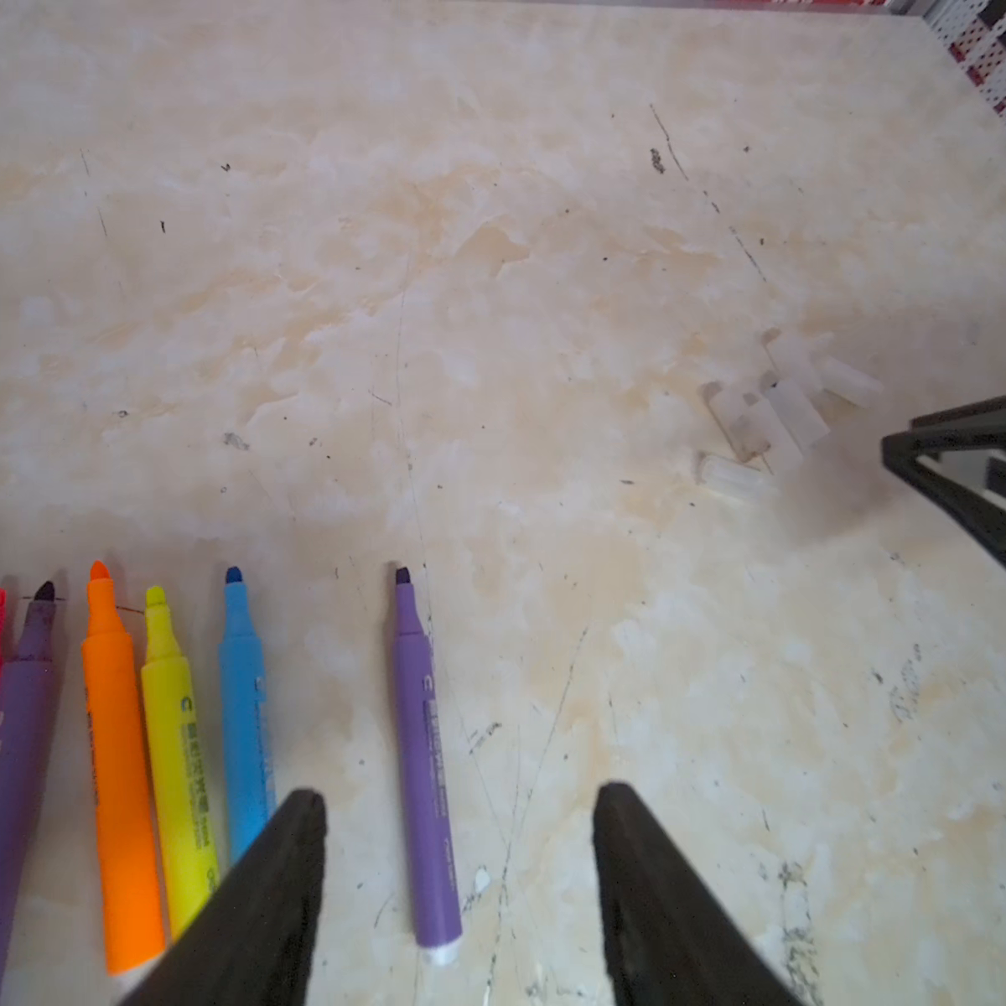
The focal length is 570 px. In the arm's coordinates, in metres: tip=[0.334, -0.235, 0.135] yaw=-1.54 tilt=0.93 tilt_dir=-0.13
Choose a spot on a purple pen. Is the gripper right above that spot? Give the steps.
Purple pen: pixel (434, 892)
Where the gripper would land: (386, 800)
Error right in the picture ≈ 0.016 m
Error up in the picture ≈ -0.026 m
Picture right, in the arm's axes = (cos(yaw), sin(yaw)) = (cos(-1.54), sin(-1.54)) = (0.031, -1.000)
Picture up, in the arm's axes = (-sin(yaw), cos(yaw)) = (1.000, 0.031)
Move = error right × picture right + error up × picture up = 0.016 × (0.031, -1.000) + (-0.026) × (1.000, 0.031) = (-0.026, -0.017) m
Goal = tip + move = (0.334, -0.235) + (-0.026, -0.017) = (0.308, -0.252) m
Length of the move = √((-0.026)² + (-0.017)²) = 0.031 m
Lined up (within 0.02 m)? 0.031 ≥ 0.02, so no
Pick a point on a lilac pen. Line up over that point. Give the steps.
Lilac pen: pixel (9, 787)
Where the gripper would land: (386, 800)
Error right in the picture ≈ -0.117 m
Error up in the picture ≈ 0.004 m
Picture right, in the arm's axes = (cos(yaw), sin(yaw)) = (cos(-1.54), sin(-1.54)) = (0.031, -1.000)
Picture up, in the arm's axes = (-sin(yaw), cos(yaw)) = (1.000, 0.031)
Move = error right × picture right + error up × picture up = -0.117 × (0.031, -1.000) + 0.004 × (1.000, 0.031) = (0.000, 0.117) m
Goal = tip + move = (0.334, -0.235) + (0.000, 0.117) = (0.334, -0.118) m
Length of the move = √(0.000² + 0.117²) = 0.117 m
Lined up already (within 0.02 m)? 0.117 ≥ 0.02, so no
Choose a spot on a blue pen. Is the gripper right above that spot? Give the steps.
Blue pen: pixel (250, 773)
Where the gripper would land: (386, 800)
Error right in the picture ≈ -0.047 m
Error up in the picture ≈ 0.007 m
Picture right, in the arm's axes = (cos(yaw), sin(yaw)) = (cos(-1.54), sin(-1.54)) = (0.031, -1.000)
Picture up, in the arm's axes = (-sin(yaw), cos(yaw)) = (1.000, 0.031)
Move = error right × picture right + error up × picture up = -0.047 × (0.031, -1.000) + 0.007 × (1.000, 0.031) = (0.006, 0.047) m
Goal = tip + move = (0.334, -0.235) + (0.006, 0.047) = (0.340, -0.188) m
Length of the move = √(0.006² + 0.047²) = 0.047 m
Lined up (within 0.02 m)? 0.047 ≥ 0.02, so no
